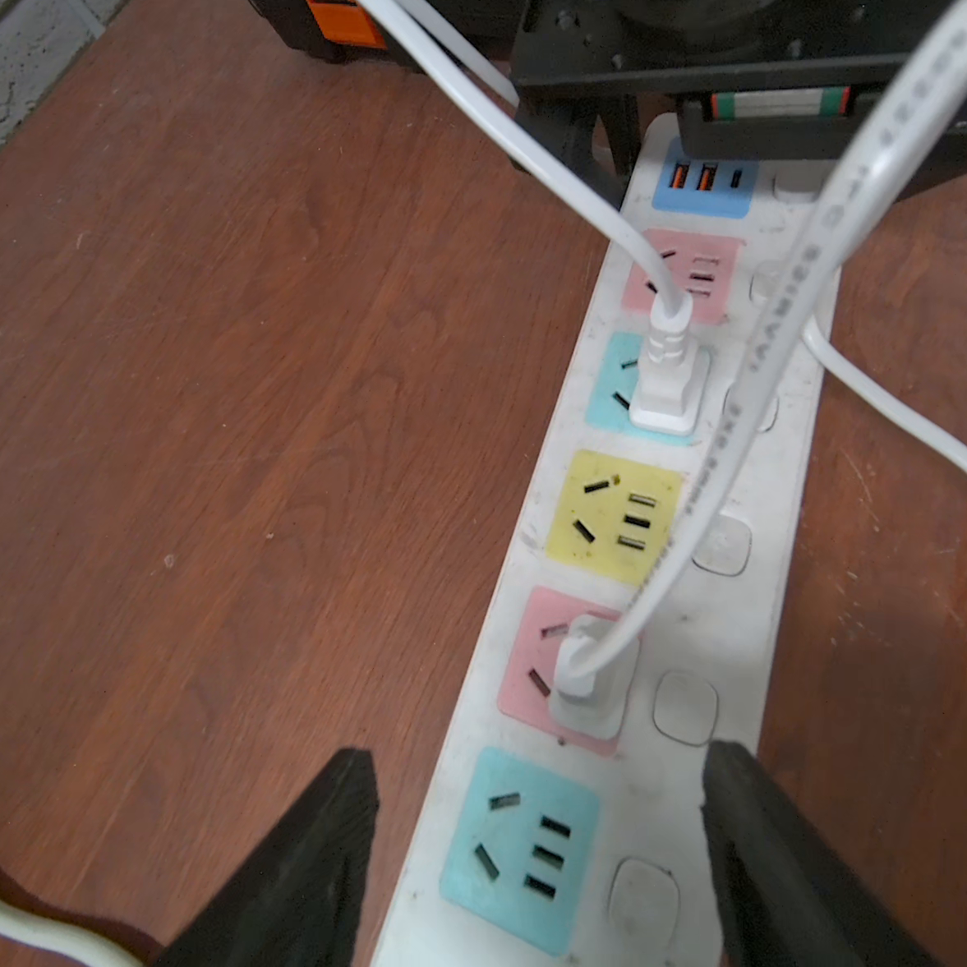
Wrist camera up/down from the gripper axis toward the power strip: Down.
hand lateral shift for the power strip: Right 1 millimetre.
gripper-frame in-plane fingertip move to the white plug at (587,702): The gripper should go 10 millimetres right and 33 millimetres down.
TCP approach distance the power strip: 22 millimetres.
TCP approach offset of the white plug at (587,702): 46 millimetres.
